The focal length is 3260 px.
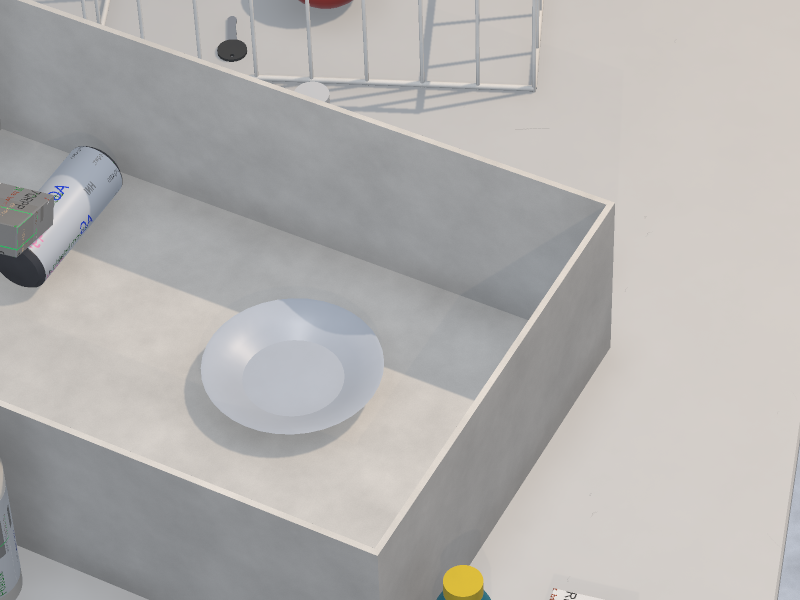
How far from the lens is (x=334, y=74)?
294.4 cm

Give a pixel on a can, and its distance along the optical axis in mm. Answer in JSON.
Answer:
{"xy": [72, 214], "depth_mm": 2764}

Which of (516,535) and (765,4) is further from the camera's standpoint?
(765,4)

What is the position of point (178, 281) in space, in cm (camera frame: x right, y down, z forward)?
(-18.8, -1.6, 276.8)

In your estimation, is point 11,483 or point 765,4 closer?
point 11,483

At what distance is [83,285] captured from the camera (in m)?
2.77

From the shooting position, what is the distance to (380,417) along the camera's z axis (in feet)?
8.72

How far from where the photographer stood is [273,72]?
2948mm

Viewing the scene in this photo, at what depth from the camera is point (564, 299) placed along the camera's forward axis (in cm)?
254.7

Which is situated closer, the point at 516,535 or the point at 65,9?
the point at 516,535

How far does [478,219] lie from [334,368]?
6.74 inches

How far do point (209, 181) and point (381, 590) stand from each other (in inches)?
21.78

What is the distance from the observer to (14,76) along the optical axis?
2.84 meters

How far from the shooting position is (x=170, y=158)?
2.81 m

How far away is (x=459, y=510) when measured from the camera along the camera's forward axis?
2483 mm

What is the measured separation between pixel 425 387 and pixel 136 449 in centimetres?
24.2

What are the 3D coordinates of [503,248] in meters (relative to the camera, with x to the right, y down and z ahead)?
(0.085, -0.042, 2.680)

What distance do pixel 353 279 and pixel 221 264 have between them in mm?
115
